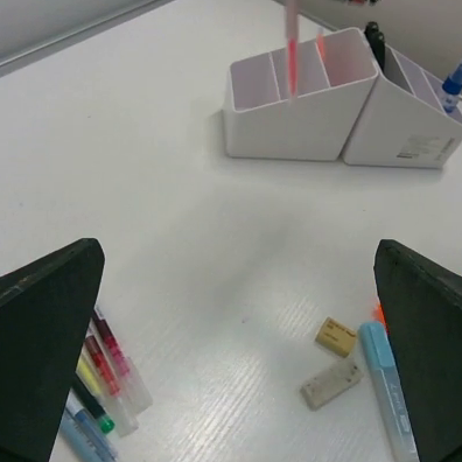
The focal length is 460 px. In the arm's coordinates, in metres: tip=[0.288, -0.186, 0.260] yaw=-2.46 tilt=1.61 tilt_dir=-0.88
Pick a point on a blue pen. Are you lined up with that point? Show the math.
Blue pen: at (70, 432)
Where the gripper would land if lowered straight down: (194, 445)
Error right in the picture ≈ -0.091 m
Error up in the picture ≈ 0.003 m
Picture right, in the arm's axes = (cos(yaw), sin(yaw)) = (cos(-2.46), sin(-2.46)) = (-0.777, -0.630)
Picture up, in the arm's axes = (-sin(yaw), cos(yaw)) = (0.630, -0.777)
Move = error right × picture right + error up × picture up = -0.091 × (-0.777, -0.630) + 0.003 × (0.630, -0.777) = (0.073, 0.055) m
Goal = tip + move = (0.288, -0.186) + (0.073, 0.055) = (0.361, -0.131) m
Distance to move = √(0.073² + 0.055²) = 0.091 m
Lined up (within 0.02 m)? 0.091 ≥ 0.02, so no
